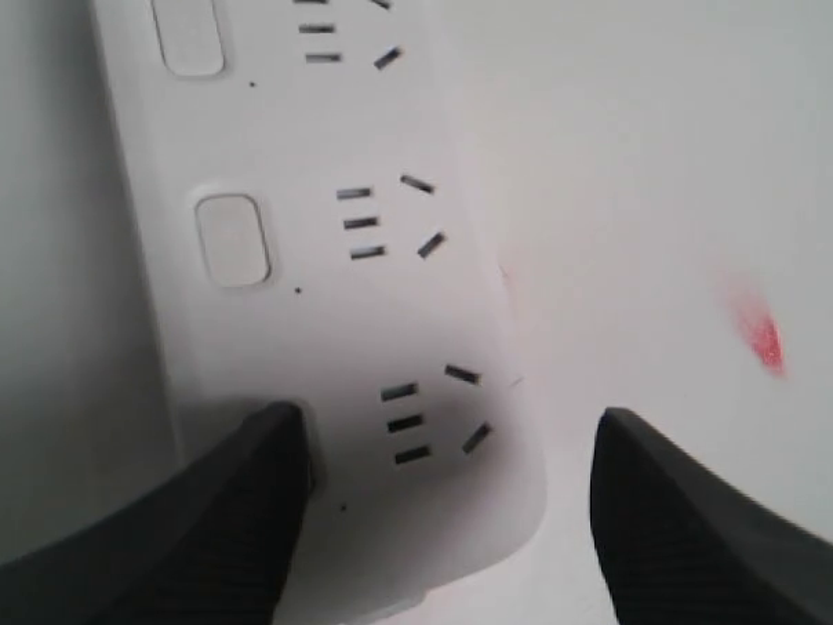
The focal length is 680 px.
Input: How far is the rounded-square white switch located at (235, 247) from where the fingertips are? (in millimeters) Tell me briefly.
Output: The gap is 56 millimetres.
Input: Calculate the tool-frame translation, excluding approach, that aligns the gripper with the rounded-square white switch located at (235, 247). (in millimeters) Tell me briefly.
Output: Shift 36 millimetres left and 42 millimetres up.
